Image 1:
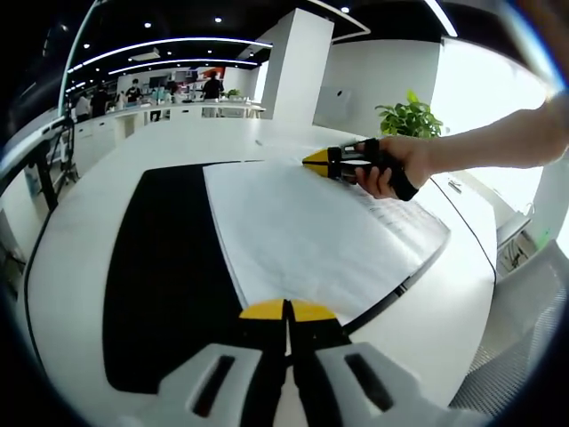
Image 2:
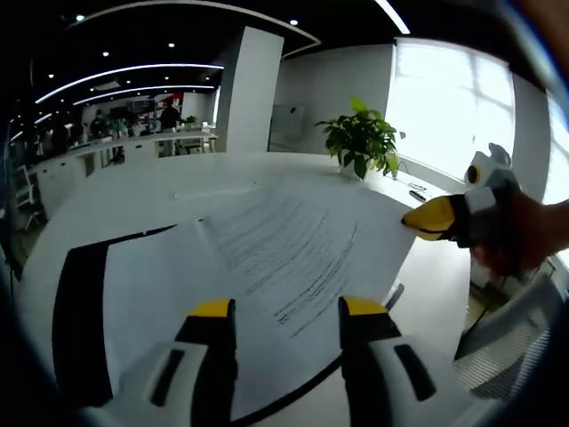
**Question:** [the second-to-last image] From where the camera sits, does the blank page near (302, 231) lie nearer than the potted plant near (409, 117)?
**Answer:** yes

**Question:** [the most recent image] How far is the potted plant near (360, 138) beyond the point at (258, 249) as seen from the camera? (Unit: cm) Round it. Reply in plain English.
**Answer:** by 43 cm

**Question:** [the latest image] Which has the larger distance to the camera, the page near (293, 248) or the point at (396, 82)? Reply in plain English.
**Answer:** the point at (396, 82)

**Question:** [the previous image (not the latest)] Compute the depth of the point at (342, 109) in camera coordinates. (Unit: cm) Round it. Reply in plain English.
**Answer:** The camera is 286 cm from the point at (342, 109).

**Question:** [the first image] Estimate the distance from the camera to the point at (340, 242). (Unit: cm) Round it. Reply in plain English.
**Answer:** 18 cm from the camera.

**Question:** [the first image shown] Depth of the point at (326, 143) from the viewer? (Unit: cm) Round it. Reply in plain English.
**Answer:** That's 64 cm.

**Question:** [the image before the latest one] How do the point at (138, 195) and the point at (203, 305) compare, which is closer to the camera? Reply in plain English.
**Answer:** The point at (203, 305).

